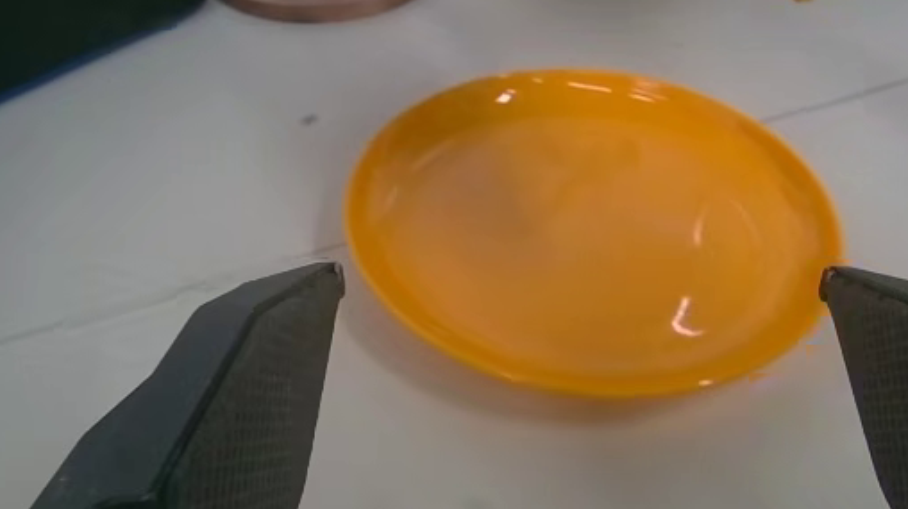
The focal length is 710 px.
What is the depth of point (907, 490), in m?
0.082
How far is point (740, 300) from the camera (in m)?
0.257
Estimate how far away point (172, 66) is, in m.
0.376
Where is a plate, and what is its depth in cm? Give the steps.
Pixel: (597, 234)
Edge pixels: (347, 233), (839, 233)
Apparent size = 839 - 347 = 492 px
Physical size ≈ 18.5 cm
Depth = focal length · physical size / apparent size = 710 · 18.5 / 492 = 26.7 cm
